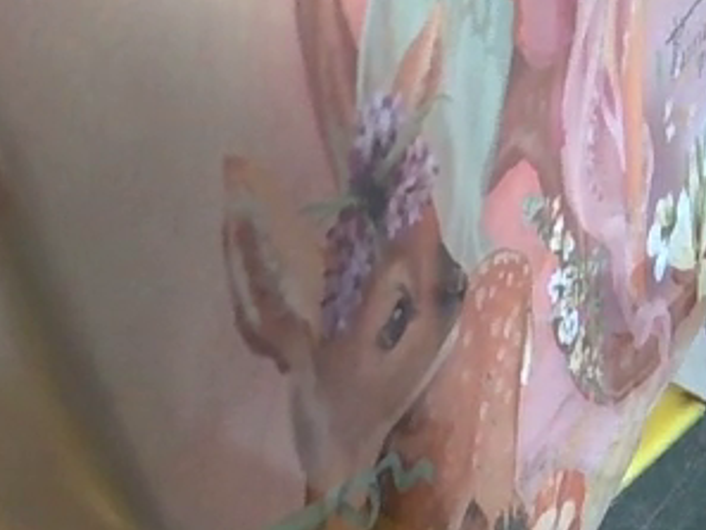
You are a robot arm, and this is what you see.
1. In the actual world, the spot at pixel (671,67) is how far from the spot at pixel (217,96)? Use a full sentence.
distance from the spot at pixel (671,67) to the spot at pixel (217,96) is roughly 92 mm
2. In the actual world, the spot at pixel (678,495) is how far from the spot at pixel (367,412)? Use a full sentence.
distance from the spot at pixel (678,495) to the spot at pixel (367,412) is roughly 150 mm
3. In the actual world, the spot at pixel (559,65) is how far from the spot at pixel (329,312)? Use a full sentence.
distance from the spot at pixel (559,65) to the spot at pixel (329,312) is roughly 43 mm
